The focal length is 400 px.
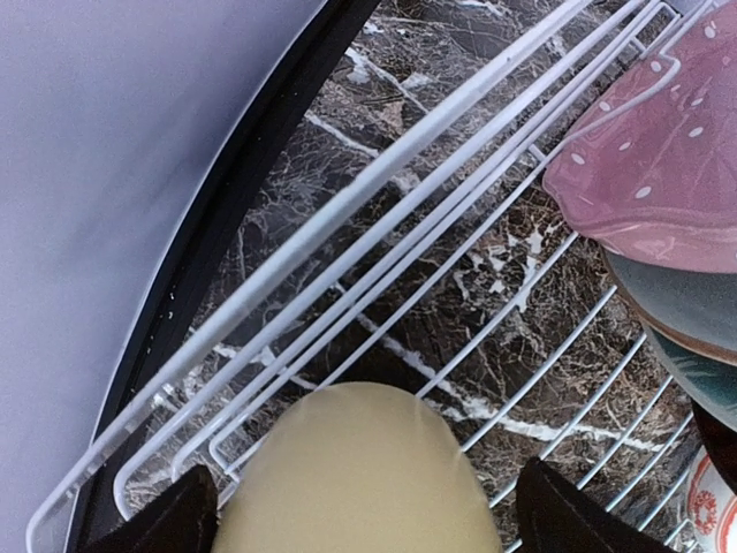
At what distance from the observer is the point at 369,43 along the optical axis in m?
0.18

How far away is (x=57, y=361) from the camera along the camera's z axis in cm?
15.7

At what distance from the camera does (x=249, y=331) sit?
0.18 metres

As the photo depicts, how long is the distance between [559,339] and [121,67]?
225 mm

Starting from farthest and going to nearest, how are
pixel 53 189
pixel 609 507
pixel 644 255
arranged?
pixel 609 507
pixel 53 189
pixel 644 255

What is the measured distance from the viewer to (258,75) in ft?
0.71

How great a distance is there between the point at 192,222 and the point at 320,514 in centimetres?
19.2

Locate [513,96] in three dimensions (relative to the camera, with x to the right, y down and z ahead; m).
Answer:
(0.080, -0.094, 0.179)

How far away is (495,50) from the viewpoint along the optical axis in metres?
0.18

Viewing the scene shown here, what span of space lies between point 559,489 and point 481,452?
4.16 inches

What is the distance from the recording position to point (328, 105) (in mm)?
181

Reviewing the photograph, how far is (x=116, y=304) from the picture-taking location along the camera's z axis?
194mm

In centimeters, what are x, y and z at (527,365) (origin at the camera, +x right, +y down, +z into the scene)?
(8.0, 4.1, 17.2)

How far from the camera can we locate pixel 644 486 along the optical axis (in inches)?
6.51

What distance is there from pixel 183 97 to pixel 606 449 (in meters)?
0.28

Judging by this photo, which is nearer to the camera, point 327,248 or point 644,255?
point 644,255

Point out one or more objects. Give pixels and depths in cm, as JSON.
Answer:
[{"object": "yellow mug", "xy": [358, 461], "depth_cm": 8.7}]

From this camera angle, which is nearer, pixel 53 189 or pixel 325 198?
pixel 53 189
